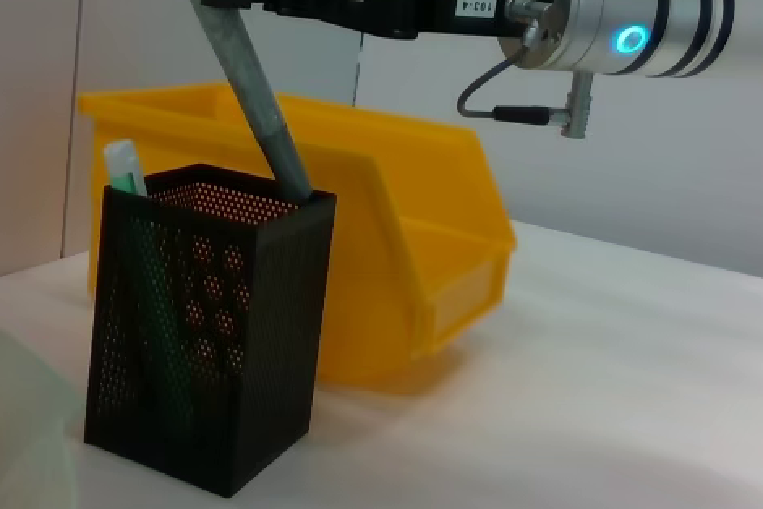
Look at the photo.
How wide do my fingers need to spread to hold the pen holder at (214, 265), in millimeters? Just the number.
96
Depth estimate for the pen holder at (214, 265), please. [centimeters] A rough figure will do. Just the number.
37
